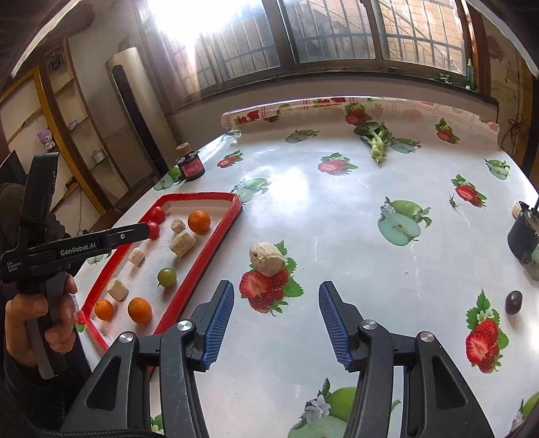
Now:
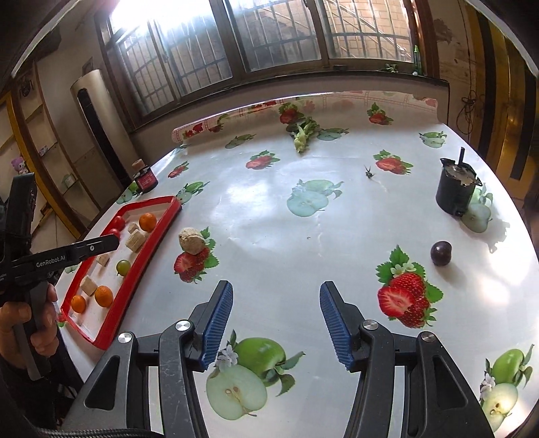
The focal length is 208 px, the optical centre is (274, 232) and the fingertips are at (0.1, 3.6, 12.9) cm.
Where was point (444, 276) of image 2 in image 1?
[511, 324]
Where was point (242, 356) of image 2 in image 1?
[336, 407]
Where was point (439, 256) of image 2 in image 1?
[512, 305]
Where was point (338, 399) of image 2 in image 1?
out of view
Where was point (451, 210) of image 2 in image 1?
[520, 256]
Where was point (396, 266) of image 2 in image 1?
[481, 312]
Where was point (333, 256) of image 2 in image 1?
[430, 297]
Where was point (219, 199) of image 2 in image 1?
[292, 205]
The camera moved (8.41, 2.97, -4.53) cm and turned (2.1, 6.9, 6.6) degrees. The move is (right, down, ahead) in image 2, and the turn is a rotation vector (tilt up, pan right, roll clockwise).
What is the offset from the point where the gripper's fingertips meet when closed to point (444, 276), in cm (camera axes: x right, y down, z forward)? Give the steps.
Match in image 1: (511, 324)
Lens distortion: too large to triangulate
Depth ~ 16.6 cm
Right of the camera ~ 18.5 cm
Down from the camera ~ 4.9 cm
Offset = (right, down, depth) - fingertips = (18.5, 4.9, 16.6) - (0.1, 3.6, 12.9) = (18.4, 1.3, 3.7) cm
Would closing now pinch that exact spot? no
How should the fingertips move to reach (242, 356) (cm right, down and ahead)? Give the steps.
Match in image 1: (336, 407)
Lens distortion: too large to triangulate
Depth ~ 16.9 cm
Right of the camera ~ -3.0 cm
Down from the camera ~ 11.8 cm
Offset = (right, down, depth) - fingertips = (-3.0, 11.8, 16.9) - (0.1, 3.6, 12.9) = (-3.1, 8.2, 4.0) cm
Would closing now pinch that exact spot? no
